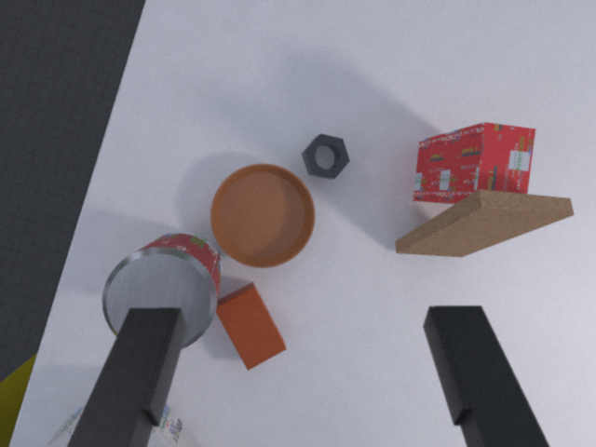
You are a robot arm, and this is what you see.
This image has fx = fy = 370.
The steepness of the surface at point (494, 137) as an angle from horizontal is 0 degrees.
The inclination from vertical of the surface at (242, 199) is 90 degrees.
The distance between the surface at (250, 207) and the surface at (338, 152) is 0.099 metres.
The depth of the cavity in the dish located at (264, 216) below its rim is 0.017 metres.
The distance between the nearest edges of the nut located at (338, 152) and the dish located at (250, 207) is 0.012 metres.
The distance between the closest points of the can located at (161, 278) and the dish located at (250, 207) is 0.006 metres.
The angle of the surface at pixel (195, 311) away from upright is 90 degrees.
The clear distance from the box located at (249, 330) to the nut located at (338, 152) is 0.119 metres.
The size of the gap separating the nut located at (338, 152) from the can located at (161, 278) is 0.115 metres.
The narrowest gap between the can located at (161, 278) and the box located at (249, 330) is 0.007 metres.
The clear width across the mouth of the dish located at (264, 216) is 0.094 metres.
